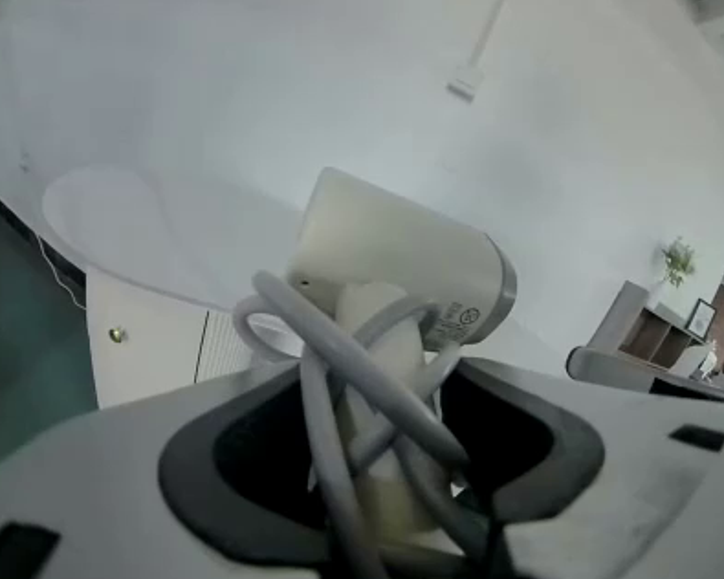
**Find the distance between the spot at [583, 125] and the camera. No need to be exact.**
26 in

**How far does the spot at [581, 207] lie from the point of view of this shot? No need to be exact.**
31 in

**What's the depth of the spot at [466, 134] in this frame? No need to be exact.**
28 in

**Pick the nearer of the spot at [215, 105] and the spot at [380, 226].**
the spot at [380, 226]

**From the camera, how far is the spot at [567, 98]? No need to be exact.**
24 in

